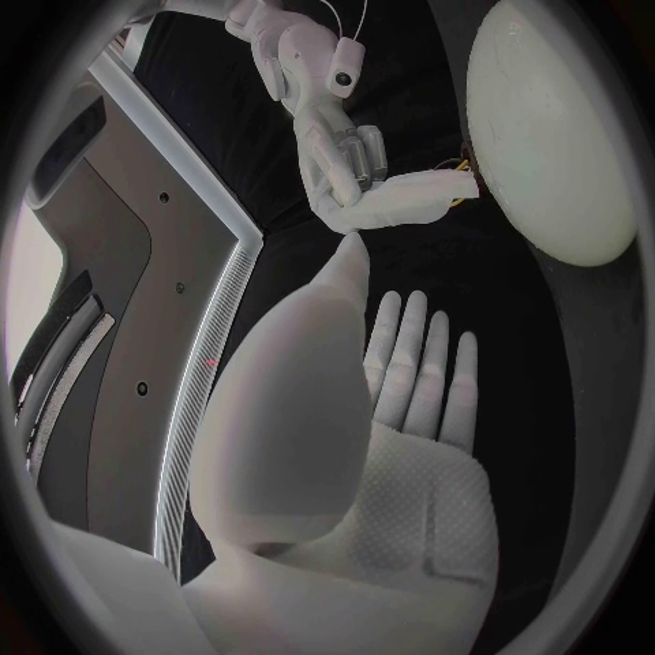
How far from the camera would you say the surface at (276, 194) is? -> 131.9 cm.
Guess how far the surface at (335, 239) is from the lens. -> Its depth is about 102.7 cm.
Estimate the true distance between the surface at (276, 194) and the surface at (276, 161). -> Around 24.2 cm, point to point.
Tell me which of the surface at (274, 160) and the surface at (220, 273) sits nearer to the lens. -> The surface at (274, 160) is the nearer one.
how far between the surface at (274, 160) and the surface at (220, 273) -> Approximately 81.5 cm.
